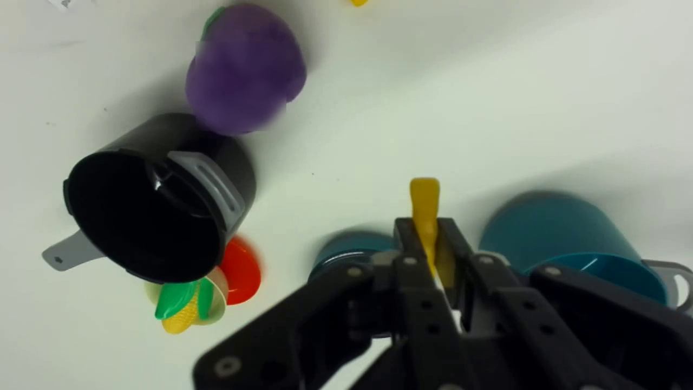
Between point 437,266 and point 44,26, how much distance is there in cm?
33.0

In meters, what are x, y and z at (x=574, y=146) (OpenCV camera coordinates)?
(0.174, -0.038, 0.304)

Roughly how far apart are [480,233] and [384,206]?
9.0cm

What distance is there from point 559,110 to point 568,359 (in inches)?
10.16

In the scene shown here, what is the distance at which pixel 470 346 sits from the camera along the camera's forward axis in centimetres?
9.2

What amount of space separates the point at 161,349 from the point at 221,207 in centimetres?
35.2

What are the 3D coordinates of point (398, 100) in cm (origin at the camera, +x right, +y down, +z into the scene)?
(3.9, -7.2, 29.8)

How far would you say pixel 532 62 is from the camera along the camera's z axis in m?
0.273

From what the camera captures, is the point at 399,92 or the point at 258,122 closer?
the point at 258,122

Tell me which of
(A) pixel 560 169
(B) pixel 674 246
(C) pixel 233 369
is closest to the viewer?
(C) pixel 233 369

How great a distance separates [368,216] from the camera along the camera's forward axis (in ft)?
1.183

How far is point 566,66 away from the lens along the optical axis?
0.273 meters

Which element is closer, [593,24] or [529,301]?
[529,301]

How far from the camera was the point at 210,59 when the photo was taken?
23.7 cm

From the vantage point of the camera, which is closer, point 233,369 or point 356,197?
point 233,369

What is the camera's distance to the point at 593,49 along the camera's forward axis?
26.5 cm

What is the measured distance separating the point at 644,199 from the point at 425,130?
18.8 centimetres

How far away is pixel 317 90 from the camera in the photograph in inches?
11.80

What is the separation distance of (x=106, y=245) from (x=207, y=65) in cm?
16.7

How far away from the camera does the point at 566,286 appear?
11.2 cm

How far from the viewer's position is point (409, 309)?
0.096 m

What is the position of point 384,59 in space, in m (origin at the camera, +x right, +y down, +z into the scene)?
(0.027, -0.098, 0.282)

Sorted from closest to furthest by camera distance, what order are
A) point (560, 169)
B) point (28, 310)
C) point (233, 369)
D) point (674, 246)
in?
point (233, 369) < point (560, 169) < point (674, 246) < point (28, 310)
